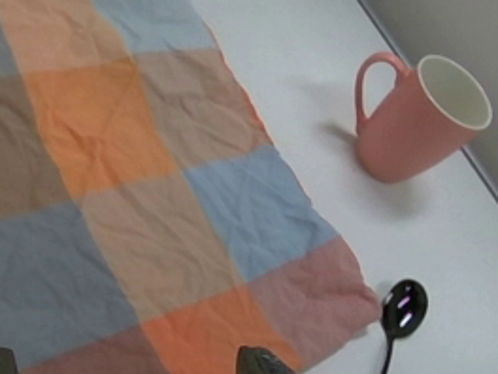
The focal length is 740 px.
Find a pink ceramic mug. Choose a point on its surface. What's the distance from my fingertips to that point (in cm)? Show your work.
Where the fingertips would meet: pixel (121, 361), depth ≈ 14.9 cm
Pink ceramic mug: pixel (436, 108), depth ≈ 61.5 cm
Ahead = object depth − fingertip depth = 61.5 − 14.9 = 46.6 cm
Right of the fingertips ≈ 24.5 cm
Down from the fingertips ≈ -16.0 cm
Distance = √(ahead² + right² + down²) = √(46.6² + 24.5² + (-16.0)²) = 55.0 cm
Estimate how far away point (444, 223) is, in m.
0.715
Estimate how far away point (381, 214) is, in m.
0.680
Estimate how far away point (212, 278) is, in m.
0.541
